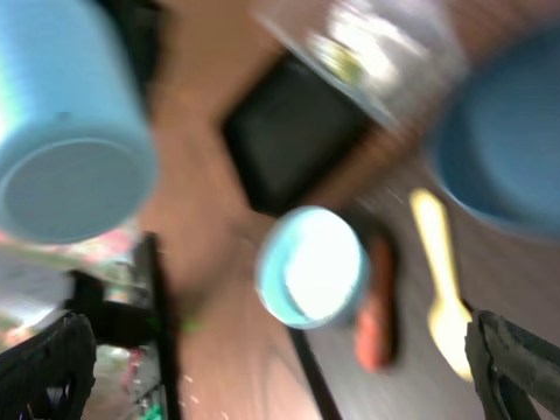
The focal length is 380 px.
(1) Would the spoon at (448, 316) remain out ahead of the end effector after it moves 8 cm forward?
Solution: yes
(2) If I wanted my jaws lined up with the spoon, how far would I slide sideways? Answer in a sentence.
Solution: It's 14.5 cm to the right.
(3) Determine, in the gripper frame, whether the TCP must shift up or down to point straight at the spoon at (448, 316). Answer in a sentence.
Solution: The gripper should go down.
